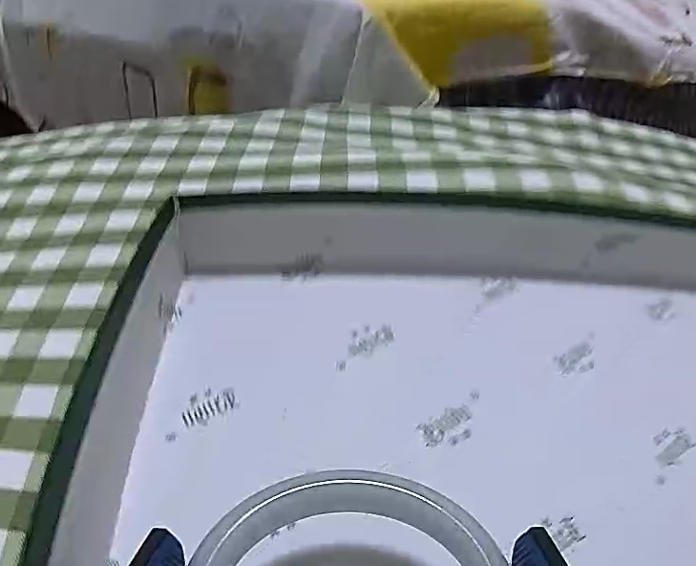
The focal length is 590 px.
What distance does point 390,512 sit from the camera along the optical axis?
4.75 inches

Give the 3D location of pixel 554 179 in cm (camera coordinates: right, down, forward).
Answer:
(10.4, -5.6, 28.6)

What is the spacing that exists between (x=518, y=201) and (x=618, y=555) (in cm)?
13.3

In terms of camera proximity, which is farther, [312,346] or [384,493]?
[312,346]

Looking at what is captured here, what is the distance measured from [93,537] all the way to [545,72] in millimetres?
557

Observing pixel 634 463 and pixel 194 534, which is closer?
pixel 194 534

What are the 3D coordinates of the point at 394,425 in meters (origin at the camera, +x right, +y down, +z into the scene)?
(0.014, 0.042, 0.170)

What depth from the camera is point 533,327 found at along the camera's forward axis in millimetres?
208

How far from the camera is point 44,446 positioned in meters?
0.161

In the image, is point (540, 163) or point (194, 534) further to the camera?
point (540, 163)

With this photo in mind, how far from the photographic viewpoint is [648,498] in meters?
0.148

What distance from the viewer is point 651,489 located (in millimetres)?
151

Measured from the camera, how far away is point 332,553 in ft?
0.442

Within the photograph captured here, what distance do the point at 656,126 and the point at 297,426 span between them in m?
0.858

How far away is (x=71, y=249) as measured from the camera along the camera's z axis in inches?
9.84

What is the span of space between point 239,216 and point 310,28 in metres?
0.293

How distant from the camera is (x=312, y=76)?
0.460 m

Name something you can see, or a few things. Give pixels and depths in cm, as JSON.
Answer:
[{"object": "shallow white tray", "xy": [445, 243], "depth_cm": 22.4}]
